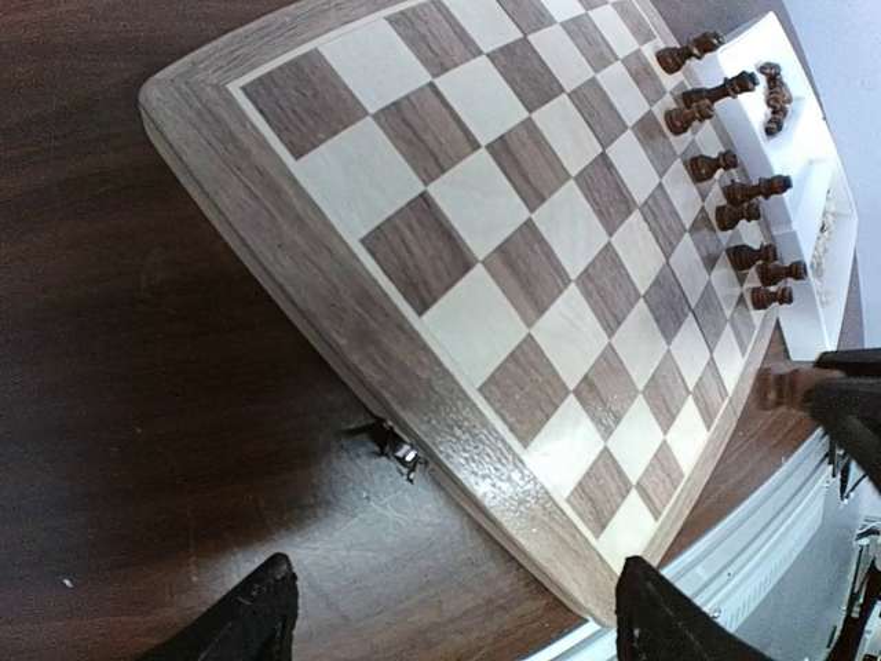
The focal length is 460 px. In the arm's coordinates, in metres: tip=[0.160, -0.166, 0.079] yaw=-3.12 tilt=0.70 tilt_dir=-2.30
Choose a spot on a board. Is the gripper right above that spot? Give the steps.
Board: at (450, 179)
Going straight down, the gripper lands at: (356, 504)
Offset right in the picture ≈ 0.021 m
Offset up in the picture ≈ 0.113 m
Picture right, in the arm's axes = (cos(yaw), sin(yaw)) = (cos(-3.12), sin(-3.12)) = (-1.000, -0.022)
Picture up, in the arm's axes = (-sin(yaw), cos(yaw)) = (0.022, -1.000)
Move = offset right * picture right + offset up * picture up = 0.021 * (-1.000, -0.022) + 0.113 * (0.022, -1.000) = (-0.019, -0.113) m
New position = tip + move = (0.160, -0.166) + (-0.019, -0.113) = (0.141, -0.279) m
Distance to move = sqrt((-0.019)^2 + (-0.113)^2) = 0.115 m
Lined up (within 0.02 m)? 0.115 >= 0.02, so no
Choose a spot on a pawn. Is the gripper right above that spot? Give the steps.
Pawn: at (680, 117)
Going straight down, the gripper lands at: (356, 504)
Offset right in the picture ≈ 0.155 m
Offset up in the picture ≈ 0.183 m
Picture right, in the arm's axes = (cos(yaw), sin(yaw)) = (cos(-3.12), sin(-3.12)) = (-1.000, -0.022)
Picture up, in the arm's axes = (-sin(yaw), cos(yaw)) = (0.022, -1.000)
Move = offset right * picture right + offset up * picture up = 0.155 * (-1.000, -0.022) + 0.183 * (0.022, -1.000) = (-0.151, -0.186) m
New position = tip + move = (0.160, -0.166) + (-0.151, -0.186) = (0.009, -0.352) m
Distance to move = sqrt((-0.151)^2 + (-0.186)^2) = 0.240 m
Lined up (within 0.02 m)? 0.240 >= 0.02, so no
